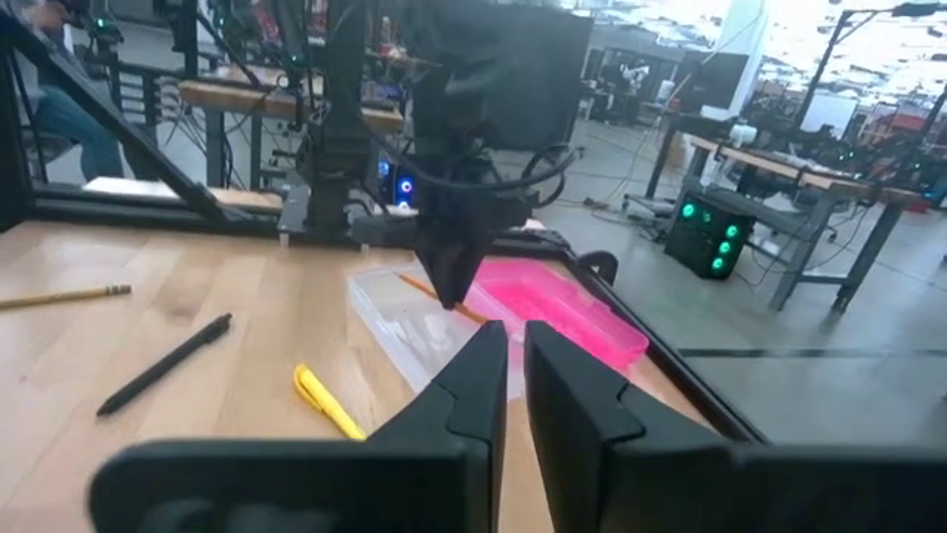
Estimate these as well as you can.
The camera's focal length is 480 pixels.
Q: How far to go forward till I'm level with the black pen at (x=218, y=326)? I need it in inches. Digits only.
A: 11.6
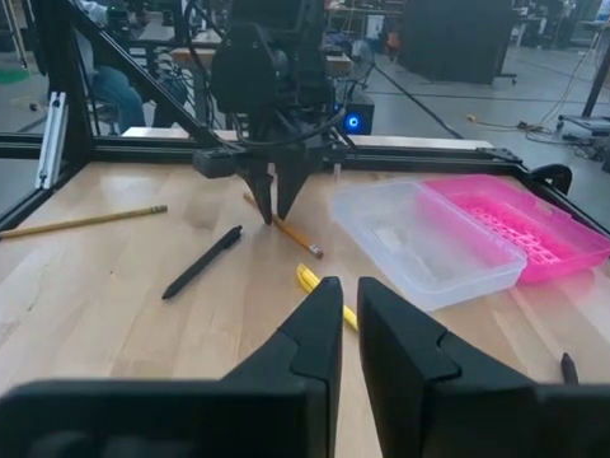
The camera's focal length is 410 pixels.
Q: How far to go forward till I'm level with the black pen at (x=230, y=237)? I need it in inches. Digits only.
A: 13.5
